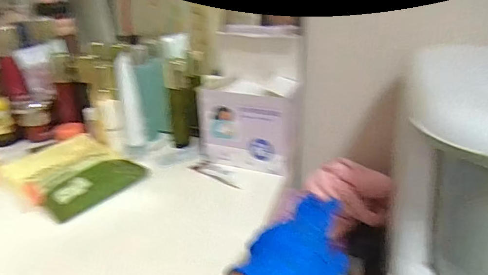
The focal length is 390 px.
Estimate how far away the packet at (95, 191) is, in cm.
58.8
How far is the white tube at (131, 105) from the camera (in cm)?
66.3
